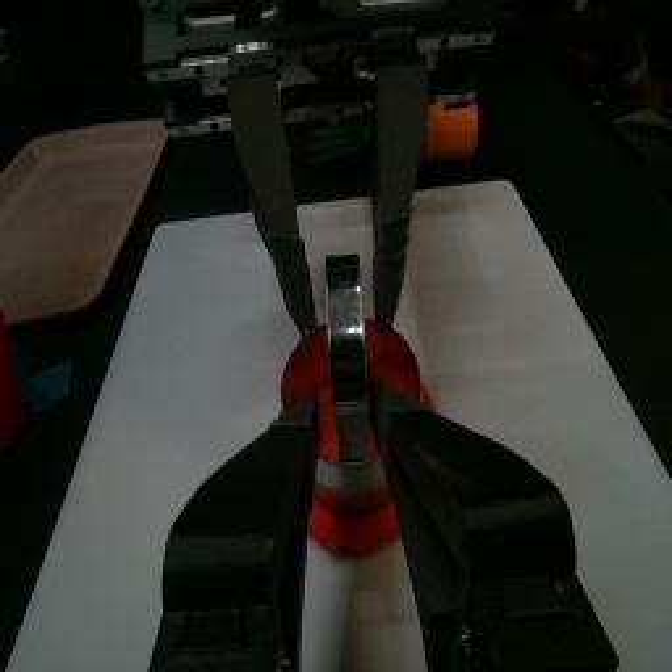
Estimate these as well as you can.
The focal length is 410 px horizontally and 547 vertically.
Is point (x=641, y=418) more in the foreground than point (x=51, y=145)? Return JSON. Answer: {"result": true}
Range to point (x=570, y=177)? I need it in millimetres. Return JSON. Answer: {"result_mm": 308}
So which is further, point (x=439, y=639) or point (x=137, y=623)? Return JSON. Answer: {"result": "point (x=137, y=623)"}
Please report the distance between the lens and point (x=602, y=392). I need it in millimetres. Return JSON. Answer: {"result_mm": 199}
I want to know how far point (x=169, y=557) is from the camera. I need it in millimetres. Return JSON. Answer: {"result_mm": 70}
